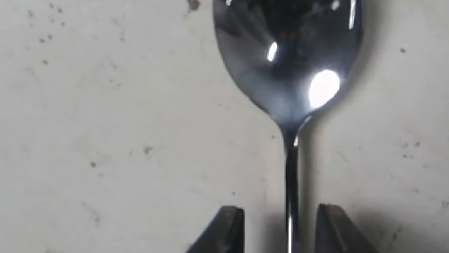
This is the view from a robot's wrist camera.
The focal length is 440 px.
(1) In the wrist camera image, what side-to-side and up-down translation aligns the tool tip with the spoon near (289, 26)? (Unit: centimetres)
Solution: right 0.2 cm / up 5.5 cm
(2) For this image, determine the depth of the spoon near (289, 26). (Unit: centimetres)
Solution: approximately 11.0 cm
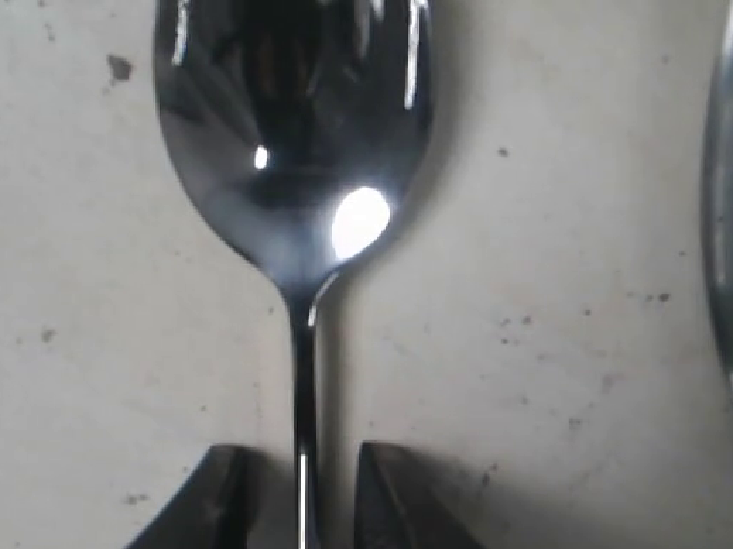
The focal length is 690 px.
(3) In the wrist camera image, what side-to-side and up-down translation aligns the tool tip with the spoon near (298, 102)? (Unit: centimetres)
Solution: left 0.1 cm / up 6.5 cm
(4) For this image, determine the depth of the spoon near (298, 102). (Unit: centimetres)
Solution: approximately 9.6 cm
